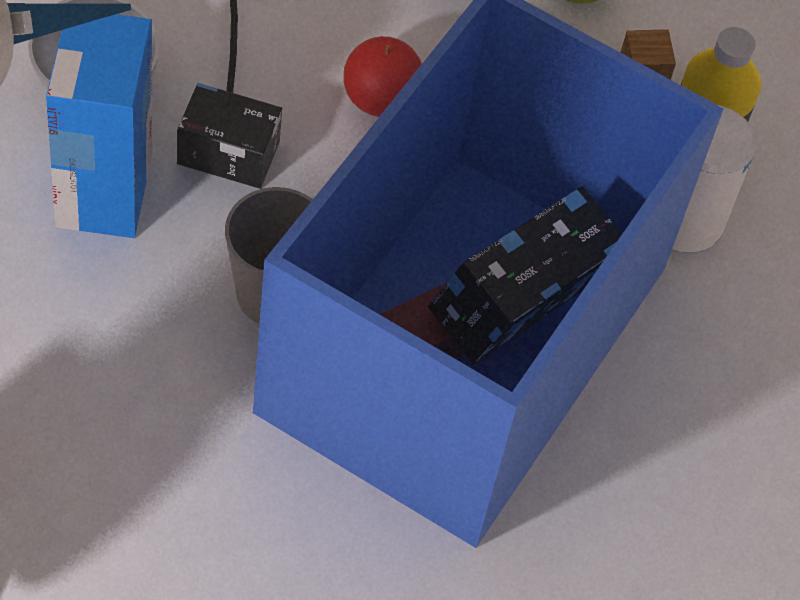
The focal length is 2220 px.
Estimate how far from the lens the box seen at column 525, row 275 is. I need it in meters. Leave out the unit. 1.64
the depth at the spot at pixel column 484, row 521, in meters? Leave out the unit. 1.62
How far away from the viewer does the spot at pixel column 278, row 399 sit, in meters? Leave out the unit. 1.65
i need the depth for the spot at pixel column 772, row 557
I need it in meters. Leave out the unit. 1.67
Report the depth value at the spot at pixel column 541, row 285. I need it in meters. Leave out the unit. 1.64
